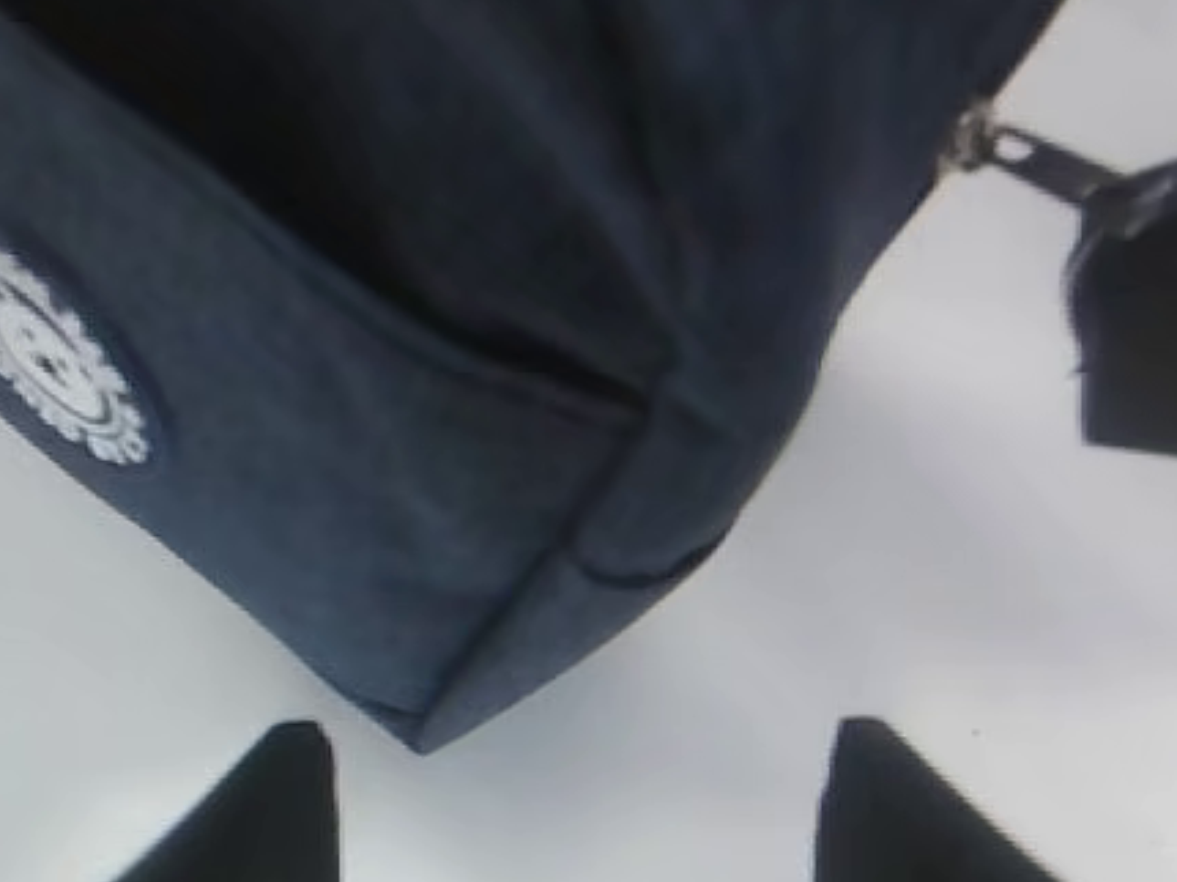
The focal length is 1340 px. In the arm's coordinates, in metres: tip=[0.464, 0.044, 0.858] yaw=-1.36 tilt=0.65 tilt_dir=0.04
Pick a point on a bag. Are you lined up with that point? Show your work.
Bag: at (302, 215)
Spot straight below the gripper: (493, 823)
Offset right in the image: about -0.027 m
Offset up in the image: about 0.050 m
Image right, in the arm's axes = (cos(yaw), sin(yaw)) = (cos(-1.36), sin(-1.36)) = (0.209, -0.978)
Image up, in the arm's axes = (-sin(yaw), cos(yaw)) = (0.978, 0.209)
Move = offset right * image right + offset up * image up = -0.027 * (0.209, -0.978) + 0.050 * (0.978, 0.209) = (0.043, 0.037) m
New position = tip + move = (0.464, 0.044) + (0.043, 0.037) = (0.507, 0.081) m
Length of the move = sqrt(0.043^2 + 0.037^2) = 0.057 m
Lined up (within 0.02 m)? 0.057 >= 0.02, so no
